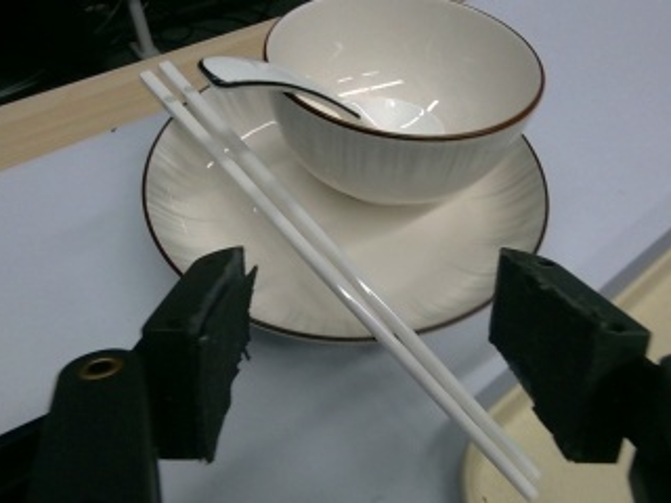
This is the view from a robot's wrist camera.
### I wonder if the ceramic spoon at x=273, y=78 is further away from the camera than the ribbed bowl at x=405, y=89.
No

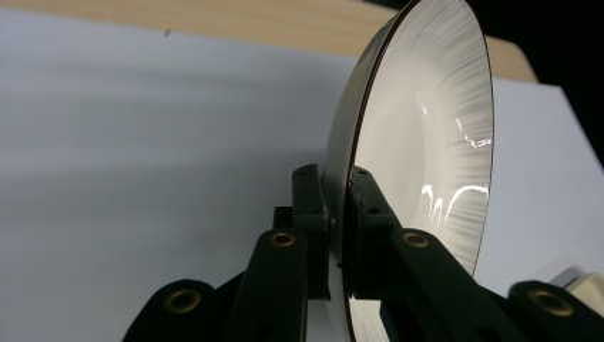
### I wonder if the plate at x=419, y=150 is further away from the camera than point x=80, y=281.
Yes

